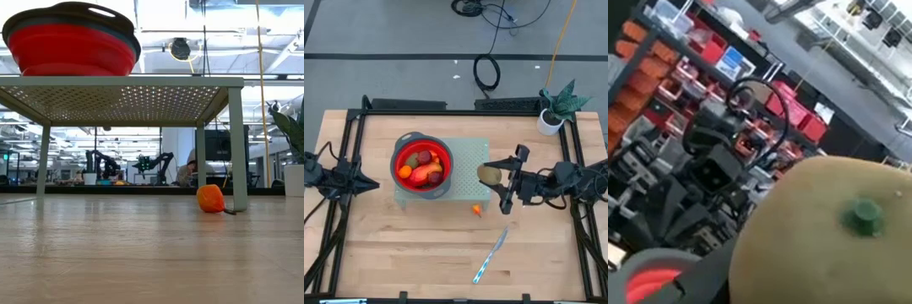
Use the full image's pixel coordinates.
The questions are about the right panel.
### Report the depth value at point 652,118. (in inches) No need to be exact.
95

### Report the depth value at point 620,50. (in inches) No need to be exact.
102

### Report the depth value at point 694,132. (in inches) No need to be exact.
22

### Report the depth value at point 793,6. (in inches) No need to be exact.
174

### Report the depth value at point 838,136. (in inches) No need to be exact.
202

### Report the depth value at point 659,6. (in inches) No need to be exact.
102

